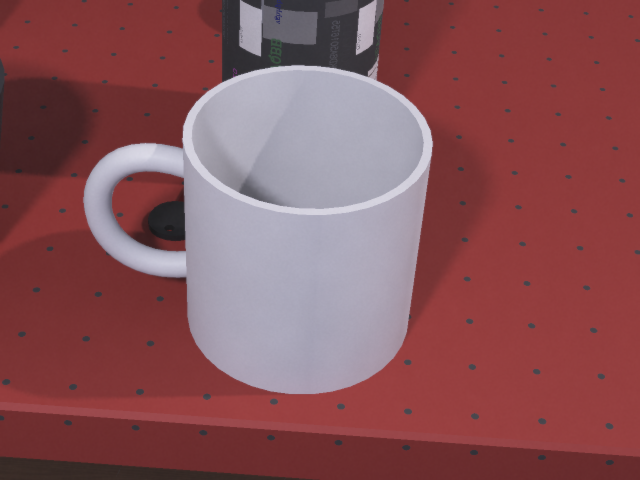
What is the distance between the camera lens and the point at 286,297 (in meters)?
0.408

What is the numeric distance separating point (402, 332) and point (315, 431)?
0.052 meters

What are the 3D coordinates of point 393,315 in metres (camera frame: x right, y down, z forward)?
(0.026, 0.027, 0.436)

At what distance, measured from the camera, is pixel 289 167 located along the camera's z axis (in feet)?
1.555

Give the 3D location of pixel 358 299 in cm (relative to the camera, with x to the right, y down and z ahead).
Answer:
(1.3, 2.0, 41.4)

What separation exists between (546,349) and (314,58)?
0.144 metres

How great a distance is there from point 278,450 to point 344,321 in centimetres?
5.5

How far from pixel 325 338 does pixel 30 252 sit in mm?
138

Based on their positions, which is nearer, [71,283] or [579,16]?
[71,283]

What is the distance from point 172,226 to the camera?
0.501 metres

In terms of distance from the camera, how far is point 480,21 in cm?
63.9

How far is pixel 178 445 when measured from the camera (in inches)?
17.21

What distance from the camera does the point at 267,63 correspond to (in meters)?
0.486

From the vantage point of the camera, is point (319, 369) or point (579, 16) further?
point (579, 16)

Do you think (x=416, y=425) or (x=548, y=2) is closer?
(x=416, y=425)

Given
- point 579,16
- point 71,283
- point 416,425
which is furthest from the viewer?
point 579,16

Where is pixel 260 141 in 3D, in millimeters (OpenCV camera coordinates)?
(-22, -37, 461)

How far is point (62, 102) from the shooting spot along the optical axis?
56.6 centimetres

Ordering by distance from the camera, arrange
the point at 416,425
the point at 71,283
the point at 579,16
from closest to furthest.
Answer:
1. the point at 416,425
2. the point at 71,283
3. the point at 579,16

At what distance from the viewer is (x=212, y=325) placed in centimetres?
43.5

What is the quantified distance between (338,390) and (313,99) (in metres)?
0.107

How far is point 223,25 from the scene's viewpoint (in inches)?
19.65

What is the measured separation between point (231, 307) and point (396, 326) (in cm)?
6.3
